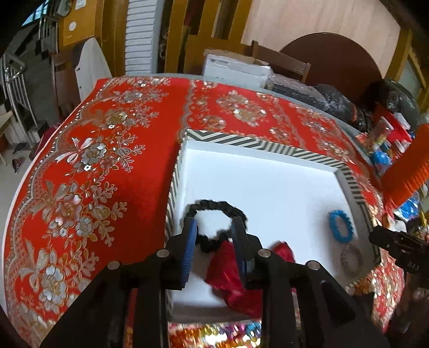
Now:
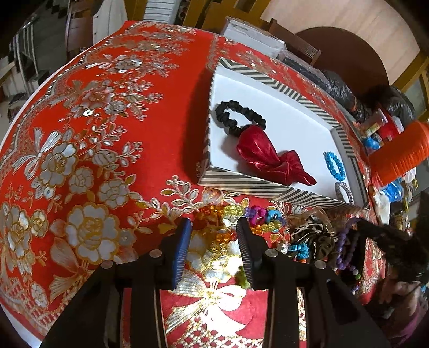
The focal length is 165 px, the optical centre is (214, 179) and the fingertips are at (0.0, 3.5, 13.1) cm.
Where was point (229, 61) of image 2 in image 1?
[199, 132]
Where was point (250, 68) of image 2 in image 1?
[227, 134]
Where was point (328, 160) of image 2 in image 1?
[333, 225]
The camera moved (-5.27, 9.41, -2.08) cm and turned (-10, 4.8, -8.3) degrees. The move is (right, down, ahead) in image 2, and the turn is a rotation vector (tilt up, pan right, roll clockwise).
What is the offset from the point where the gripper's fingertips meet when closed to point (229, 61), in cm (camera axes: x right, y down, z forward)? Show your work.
Match in image 1: (199, 132)
Lens distortion: too large to triangulate
Depth ≈ 22.8 cm
Right of the camera ≈ 2.5 cm
Down from the camera ≈ -20.3 cm
Offset = (right, down, depth) - fingertips = (2.5, -20.3, 22.8) - (0.0, 3.5, 13.1) = (2.5, -23.8, 9.7) cm
Between the fingers? no
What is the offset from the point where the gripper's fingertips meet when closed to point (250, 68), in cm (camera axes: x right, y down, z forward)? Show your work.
Match in image 1: (227, 134)
Lens distortion: too large to triangulate
Depth ≈ 23.7 cm
Right of the camera ≈ 6.3 cm
Down from the camera ≈ -19.5 cm
Offset = (right, down, depth) - fingertips = (6.3, -19.5, 23.7) - (0.0, 3.5, 13.1) = (6.3, -23.0, 10.6) cm
Between the fingers? no
